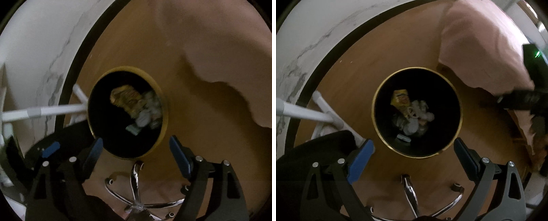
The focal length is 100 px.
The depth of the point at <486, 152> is 37.4 centimeters.
